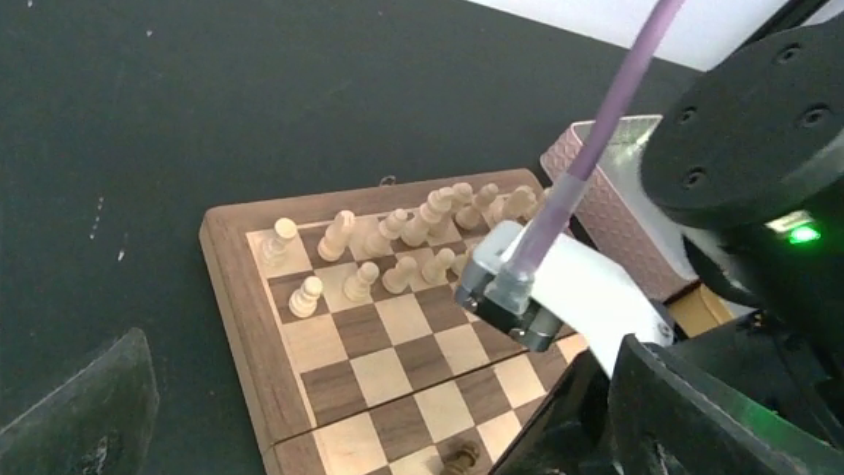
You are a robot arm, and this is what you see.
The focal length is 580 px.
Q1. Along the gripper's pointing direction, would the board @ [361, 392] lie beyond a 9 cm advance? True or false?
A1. true

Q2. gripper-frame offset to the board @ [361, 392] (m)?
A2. left by 0.014, then down by 0.175, then forward by 0.162

